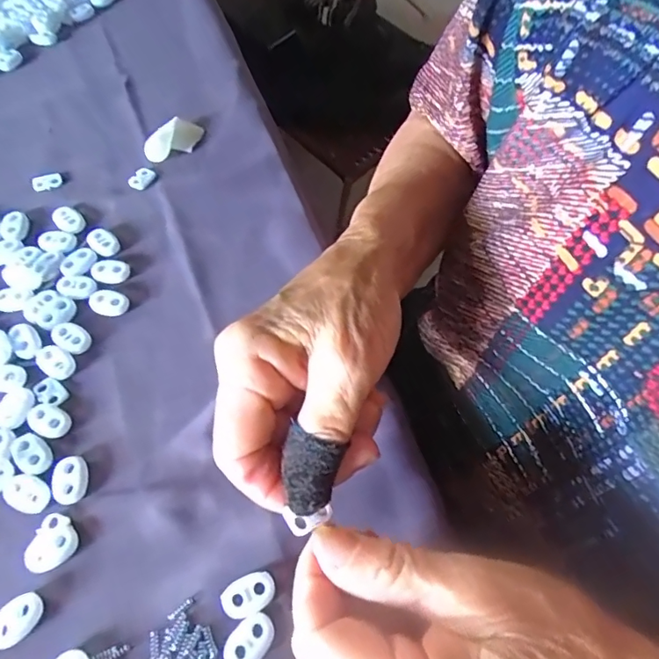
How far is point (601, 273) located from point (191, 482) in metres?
0.203

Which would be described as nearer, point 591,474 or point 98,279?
point 591,474

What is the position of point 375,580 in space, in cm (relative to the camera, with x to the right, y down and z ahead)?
(1.5, 8.3, 16.3)

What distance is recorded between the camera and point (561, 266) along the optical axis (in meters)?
0.199

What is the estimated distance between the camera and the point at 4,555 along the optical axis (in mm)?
224

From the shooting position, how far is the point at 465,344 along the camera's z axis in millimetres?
267

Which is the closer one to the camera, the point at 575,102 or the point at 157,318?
the point at 575,102

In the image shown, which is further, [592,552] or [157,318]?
[157,318]

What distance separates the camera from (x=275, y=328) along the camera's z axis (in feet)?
0.608

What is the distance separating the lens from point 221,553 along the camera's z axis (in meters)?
0.225

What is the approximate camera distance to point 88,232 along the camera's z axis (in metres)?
0.314

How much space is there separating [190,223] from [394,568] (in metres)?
0.248

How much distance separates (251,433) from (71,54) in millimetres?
386

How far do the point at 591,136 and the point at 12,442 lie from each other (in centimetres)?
29.4

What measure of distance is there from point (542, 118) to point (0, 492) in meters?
0.303

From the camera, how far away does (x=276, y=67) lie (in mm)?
621

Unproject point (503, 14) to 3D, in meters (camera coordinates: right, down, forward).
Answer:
(0.084, -0.152, 0.236)

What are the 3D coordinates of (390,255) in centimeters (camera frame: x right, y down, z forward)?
(2.7, -3.2, 21.3)

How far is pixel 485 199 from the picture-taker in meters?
0.257

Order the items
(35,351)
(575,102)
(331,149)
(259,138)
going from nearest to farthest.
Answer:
1. (575,102)
2. (35,351)
3. (259,138)
4. (331,149)

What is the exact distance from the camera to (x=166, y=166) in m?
0.347

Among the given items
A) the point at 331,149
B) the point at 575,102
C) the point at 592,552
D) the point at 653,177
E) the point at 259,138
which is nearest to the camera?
the point at 653,177

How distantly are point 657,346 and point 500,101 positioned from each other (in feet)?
0.479
